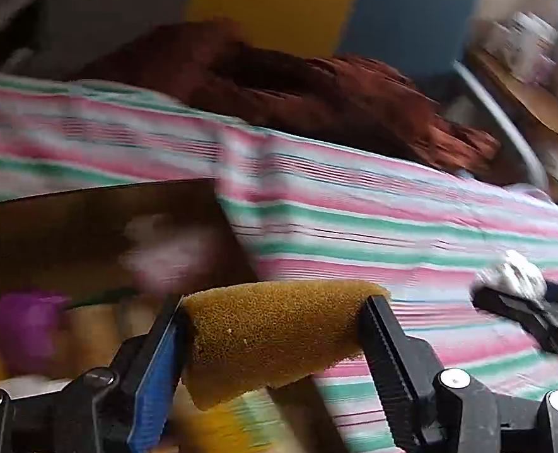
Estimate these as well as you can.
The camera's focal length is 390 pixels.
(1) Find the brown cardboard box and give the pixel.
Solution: (63, 220)
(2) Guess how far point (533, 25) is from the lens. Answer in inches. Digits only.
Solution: 39.0
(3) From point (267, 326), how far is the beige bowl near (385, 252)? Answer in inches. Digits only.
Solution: beige bowl not visible
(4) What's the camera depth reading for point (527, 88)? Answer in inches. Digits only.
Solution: 43.4
